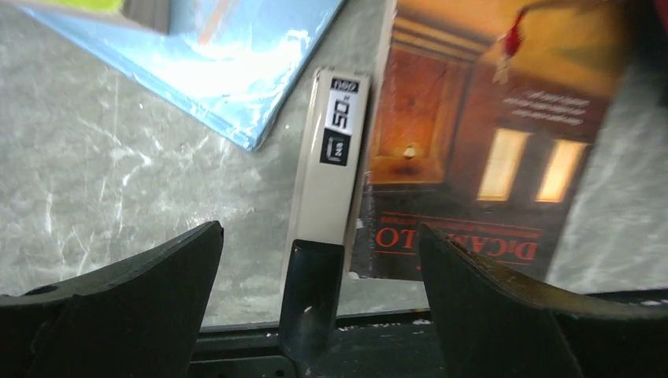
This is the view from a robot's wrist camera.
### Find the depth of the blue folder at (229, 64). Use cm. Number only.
17.3

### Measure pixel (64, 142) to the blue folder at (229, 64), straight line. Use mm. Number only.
112

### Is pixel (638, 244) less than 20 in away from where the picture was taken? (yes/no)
yes

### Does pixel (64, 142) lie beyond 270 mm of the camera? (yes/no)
no

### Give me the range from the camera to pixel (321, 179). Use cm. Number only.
15.9

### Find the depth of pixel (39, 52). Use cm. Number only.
18.1

